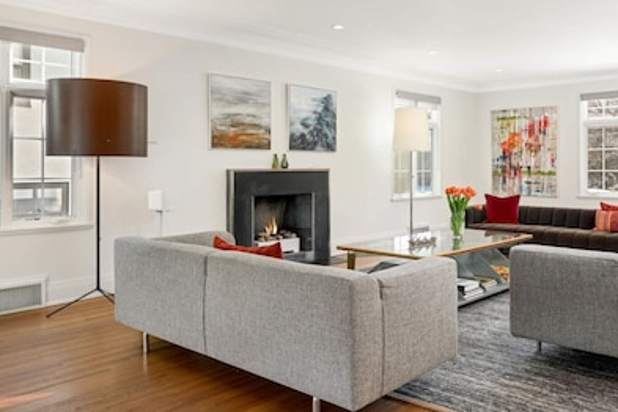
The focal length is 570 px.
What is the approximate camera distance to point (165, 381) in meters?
3.19

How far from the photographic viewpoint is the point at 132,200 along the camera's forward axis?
5286 millimetres

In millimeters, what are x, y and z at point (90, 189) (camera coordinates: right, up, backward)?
(-1807, 153, -5064)

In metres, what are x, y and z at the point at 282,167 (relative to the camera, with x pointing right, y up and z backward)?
(-0.28, 0.43, -6.36)

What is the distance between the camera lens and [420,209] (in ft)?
27.3

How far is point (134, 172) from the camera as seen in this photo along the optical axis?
5.28m

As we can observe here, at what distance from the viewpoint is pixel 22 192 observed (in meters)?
4.80

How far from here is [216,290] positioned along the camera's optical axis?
9.80 feet

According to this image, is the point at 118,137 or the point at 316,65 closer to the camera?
the point at 118,137

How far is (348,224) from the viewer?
718 cm

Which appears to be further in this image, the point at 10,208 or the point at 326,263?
the point at 326,263

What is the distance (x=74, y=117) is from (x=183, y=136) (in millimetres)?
1318

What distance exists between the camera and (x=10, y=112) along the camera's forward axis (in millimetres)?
4691

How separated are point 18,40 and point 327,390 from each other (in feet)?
12.4

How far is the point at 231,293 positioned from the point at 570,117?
6985 mm

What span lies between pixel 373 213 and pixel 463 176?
2355 mm

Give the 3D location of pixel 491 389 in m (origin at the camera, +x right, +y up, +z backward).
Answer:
(0.92, -0.92, -2.83)

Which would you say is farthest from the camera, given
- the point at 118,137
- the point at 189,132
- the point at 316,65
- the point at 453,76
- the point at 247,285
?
the point at 453,76

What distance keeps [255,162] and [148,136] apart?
1231mm

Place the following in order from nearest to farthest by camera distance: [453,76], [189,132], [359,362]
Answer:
[359,362] → [189,132] → [453,76]

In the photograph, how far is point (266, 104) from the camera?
20.4 feet

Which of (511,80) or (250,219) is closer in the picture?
(250,219)

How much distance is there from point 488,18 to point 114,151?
11.3 feet
